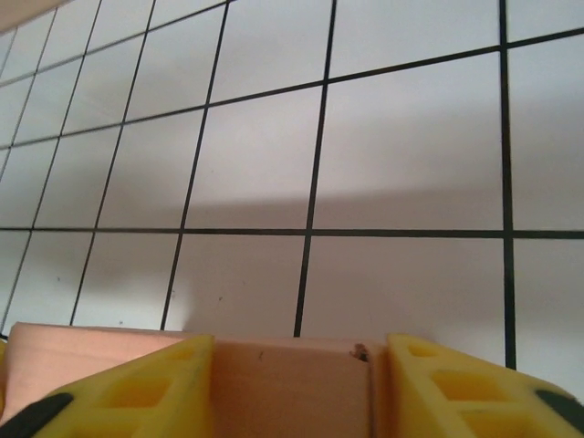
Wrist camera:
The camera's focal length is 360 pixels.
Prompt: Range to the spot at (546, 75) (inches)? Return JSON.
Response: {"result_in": 6.8}

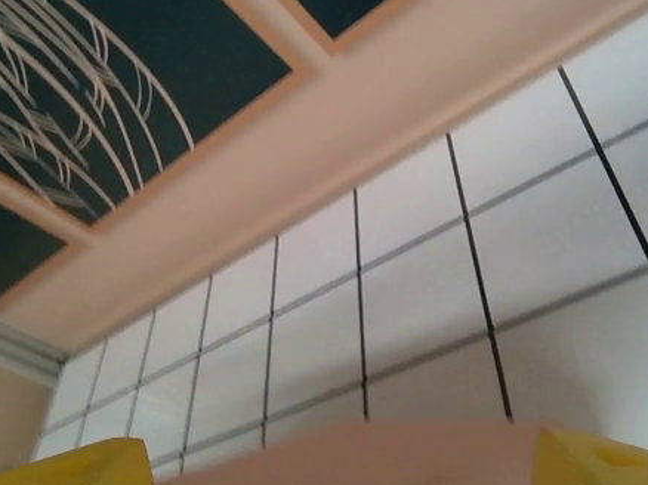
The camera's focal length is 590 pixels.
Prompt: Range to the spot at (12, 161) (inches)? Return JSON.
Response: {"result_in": 22.8}

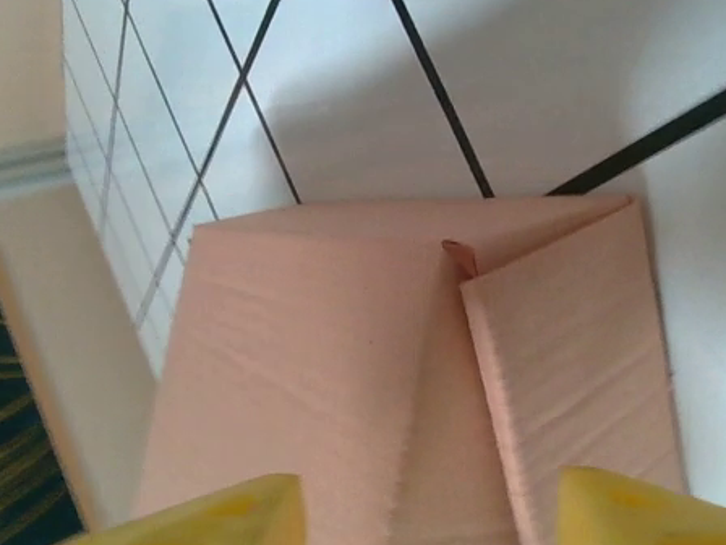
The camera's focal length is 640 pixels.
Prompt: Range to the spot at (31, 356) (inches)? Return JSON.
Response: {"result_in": 28.2}

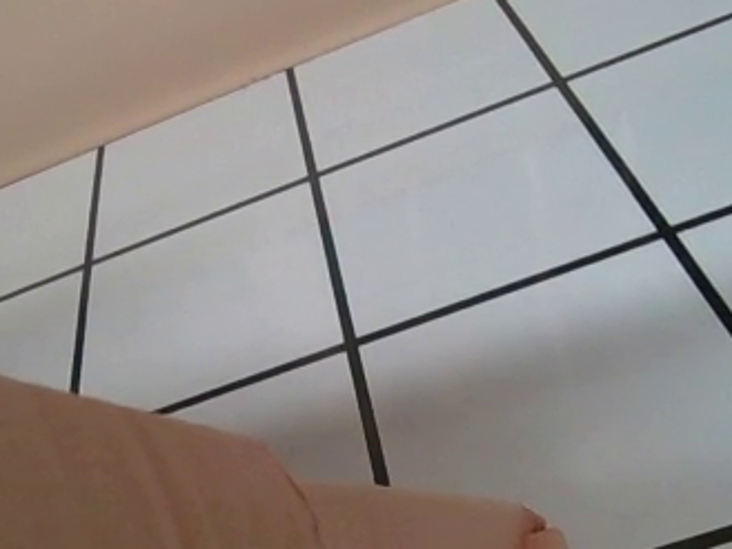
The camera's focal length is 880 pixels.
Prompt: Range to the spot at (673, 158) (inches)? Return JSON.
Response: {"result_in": 11.5}

